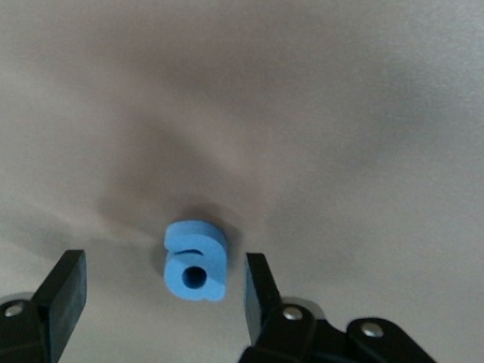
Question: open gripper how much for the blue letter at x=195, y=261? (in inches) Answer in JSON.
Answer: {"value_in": 0.9}

